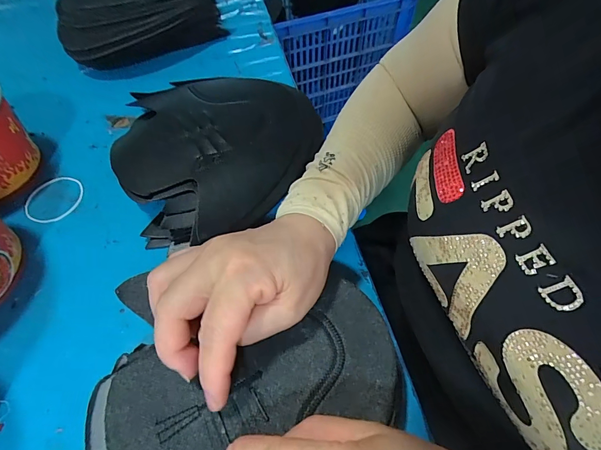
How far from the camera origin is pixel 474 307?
18.5cm

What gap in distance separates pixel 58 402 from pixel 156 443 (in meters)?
0.103

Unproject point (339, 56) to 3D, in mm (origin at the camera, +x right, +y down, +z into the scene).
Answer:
(97, -413, 833)

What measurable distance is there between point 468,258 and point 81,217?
0.338 metres

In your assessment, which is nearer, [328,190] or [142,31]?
[328,190]

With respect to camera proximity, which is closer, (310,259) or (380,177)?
(310,259)

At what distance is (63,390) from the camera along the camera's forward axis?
0.803 ft

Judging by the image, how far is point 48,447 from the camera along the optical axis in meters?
0.226

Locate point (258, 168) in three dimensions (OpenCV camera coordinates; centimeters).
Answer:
(-3.9, -5.3, 31.4)

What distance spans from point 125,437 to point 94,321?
11.3 cm

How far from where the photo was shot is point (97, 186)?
347 millimetres

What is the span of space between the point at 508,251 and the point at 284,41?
72.6 cm

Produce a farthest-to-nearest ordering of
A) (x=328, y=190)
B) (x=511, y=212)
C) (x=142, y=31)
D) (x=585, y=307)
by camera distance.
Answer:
1. (x=142, y=31)
2. (x=328, y=190)
3. (x=511, y=212)
4. (x=585, y=307)

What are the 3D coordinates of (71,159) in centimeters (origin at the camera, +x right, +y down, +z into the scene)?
(-25.0, -7.2, 36.9)

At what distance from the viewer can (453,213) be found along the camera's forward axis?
191 millimetres

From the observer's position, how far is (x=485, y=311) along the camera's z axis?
0.595 ft

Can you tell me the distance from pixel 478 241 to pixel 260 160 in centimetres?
20.3

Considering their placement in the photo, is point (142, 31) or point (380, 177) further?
point (142, 31)

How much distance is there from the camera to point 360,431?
6.85 inches

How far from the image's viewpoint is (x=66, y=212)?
33.2 cm

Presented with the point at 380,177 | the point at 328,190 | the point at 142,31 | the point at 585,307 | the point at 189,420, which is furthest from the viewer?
the point at 142,31

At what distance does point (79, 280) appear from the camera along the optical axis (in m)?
0.294

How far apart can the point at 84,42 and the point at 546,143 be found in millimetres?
494
